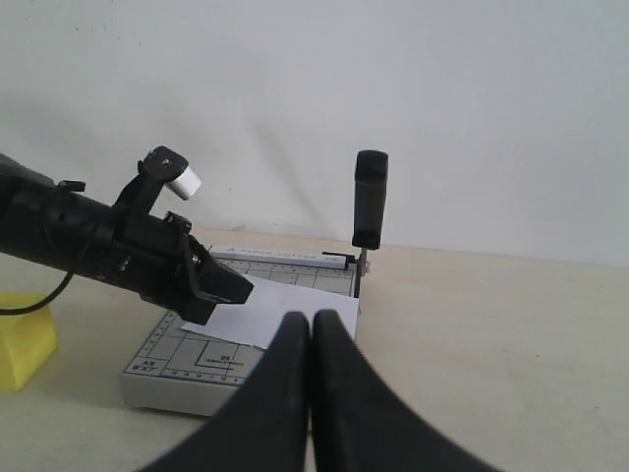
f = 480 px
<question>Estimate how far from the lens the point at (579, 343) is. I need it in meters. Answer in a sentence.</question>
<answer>From where the picture was taken, the point at (579, 343) is about 0.501 meters away.</answer>
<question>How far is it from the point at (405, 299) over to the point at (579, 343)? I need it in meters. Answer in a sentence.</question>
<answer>The distance of the point at (405, 299) from the point at (579, 343) is about 0.181 meters.</answer>
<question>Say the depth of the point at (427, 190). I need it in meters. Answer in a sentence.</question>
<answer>The camera is separated from the point at (427, 190) by 0.666 meters.</answer>
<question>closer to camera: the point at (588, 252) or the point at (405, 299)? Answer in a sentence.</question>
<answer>Measured from the camera, the closer of the point at (588, 252) and the point at (405, 299) is the point at (405, 299).</answer>
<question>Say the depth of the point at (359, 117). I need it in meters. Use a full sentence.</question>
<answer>The distance from the camera to the point at (359, 117) comes out to 0.643 meters.</answer>
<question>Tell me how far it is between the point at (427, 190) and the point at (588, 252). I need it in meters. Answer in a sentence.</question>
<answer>Going straight from the point at (427, 190) to the point at (588, 252) covers 0.231 meters.</answer>
